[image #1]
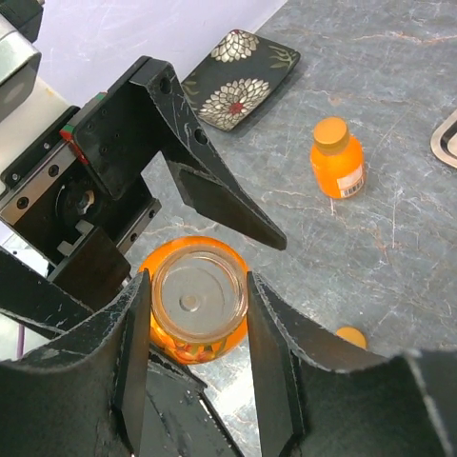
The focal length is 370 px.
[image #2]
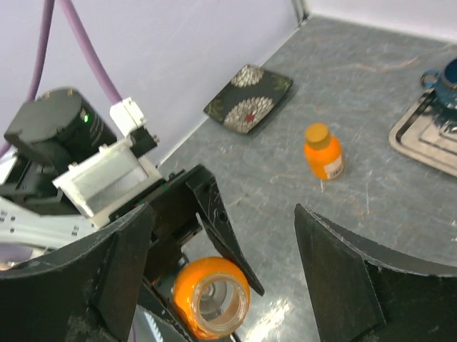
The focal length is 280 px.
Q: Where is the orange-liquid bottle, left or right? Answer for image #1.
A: right
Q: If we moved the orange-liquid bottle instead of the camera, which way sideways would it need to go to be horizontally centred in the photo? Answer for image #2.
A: left
